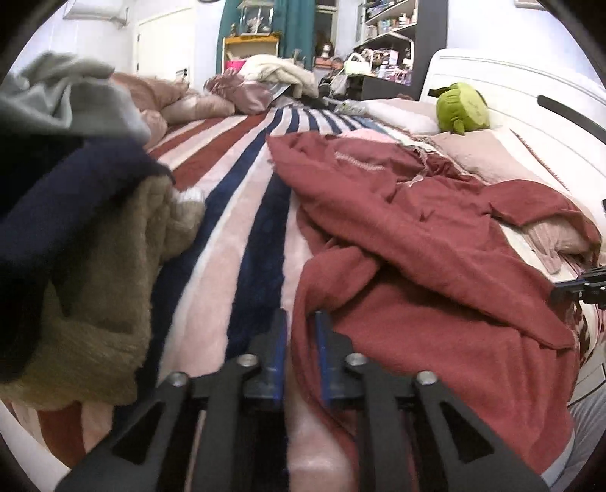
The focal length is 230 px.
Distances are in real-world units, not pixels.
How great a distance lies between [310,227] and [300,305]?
0.118 meters

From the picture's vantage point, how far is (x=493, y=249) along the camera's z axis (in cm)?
21.3

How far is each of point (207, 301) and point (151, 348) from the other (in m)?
0.053

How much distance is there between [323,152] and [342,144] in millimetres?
57

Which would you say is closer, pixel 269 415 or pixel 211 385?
pixel 211 385

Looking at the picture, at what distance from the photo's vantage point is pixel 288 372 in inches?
4.78

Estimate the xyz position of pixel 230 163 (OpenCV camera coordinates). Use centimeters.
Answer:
(-12.3, -16.1, 37.2)

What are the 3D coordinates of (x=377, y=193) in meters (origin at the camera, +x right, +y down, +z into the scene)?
(0.088, -0.071, 0.253)

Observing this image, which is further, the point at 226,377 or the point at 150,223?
the point at 150,223

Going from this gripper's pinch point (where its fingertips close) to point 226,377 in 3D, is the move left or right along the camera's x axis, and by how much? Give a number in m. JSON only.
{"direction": "left", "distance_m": 0.024}

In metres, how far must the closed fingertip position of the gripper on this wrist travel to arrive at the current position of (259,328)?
0.031

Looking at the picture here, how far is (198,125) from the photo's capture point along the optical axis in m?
0.701

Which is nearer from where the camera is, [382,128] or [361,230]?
[361,230]

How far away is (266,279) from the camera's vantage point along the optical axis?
0.576 feet

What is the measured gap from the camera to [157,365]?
0.107m

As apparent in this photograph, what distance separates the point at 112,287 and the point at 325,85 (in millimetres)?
2740

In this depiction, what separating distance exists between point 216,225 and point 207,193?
83 millimetres

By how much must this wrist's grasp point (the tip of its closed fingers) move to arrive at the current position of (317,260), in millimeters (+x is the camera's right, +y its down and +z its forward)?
(10, -32, 15)

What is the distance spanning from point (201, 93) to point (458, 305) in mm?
1125

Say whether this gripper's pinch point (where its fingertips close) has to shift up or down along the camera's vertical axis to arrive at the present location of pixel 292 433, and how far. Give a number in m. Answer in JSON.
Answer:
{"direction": "down", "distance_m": 0.060}

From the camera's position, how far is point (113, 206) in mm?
95

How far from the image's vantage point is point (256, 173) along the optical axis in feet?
1.122

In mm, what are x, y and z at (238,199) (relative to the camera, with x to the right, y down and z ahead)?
(-77, -68, 271)

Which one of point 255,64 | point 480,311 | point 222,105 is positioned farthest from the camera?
point 255,64

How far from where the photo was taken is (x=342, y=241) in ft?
0.586

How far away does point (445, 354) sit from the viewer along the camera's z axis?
4.55 inches

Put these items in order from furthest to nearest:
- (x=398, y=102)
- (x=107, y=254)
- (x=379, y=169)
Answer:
(x=398, y=102), (x=379, y=169), (x=107, y=254)
